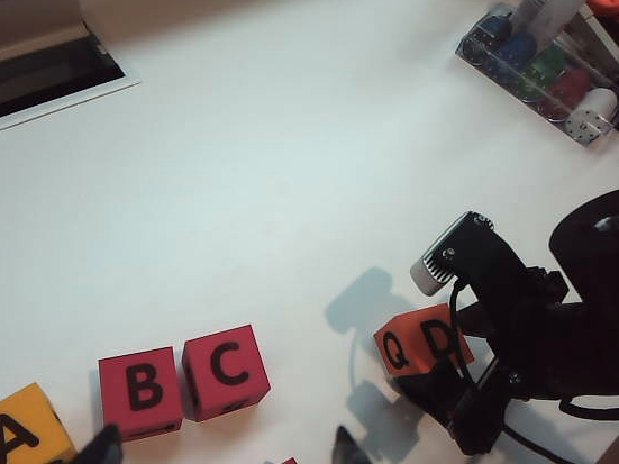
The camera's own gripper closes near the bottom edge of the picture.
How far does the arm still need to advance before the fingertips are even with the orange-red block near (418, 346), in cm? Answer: 25.0
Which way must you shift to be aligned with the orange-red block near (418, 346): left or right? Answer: right
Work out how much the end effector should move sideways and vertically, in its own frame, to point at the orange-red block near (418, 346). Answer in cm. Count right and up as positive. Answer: (12.0, -19.0)
